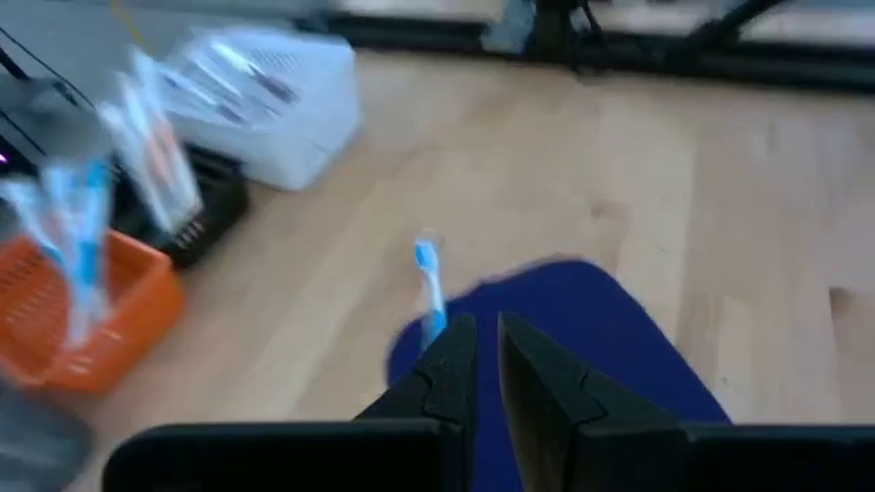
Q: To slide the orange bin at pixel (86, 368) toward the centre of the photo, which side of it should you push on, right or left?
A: left
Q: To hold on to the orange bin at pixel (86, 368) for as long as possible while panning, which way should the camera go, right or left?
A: left
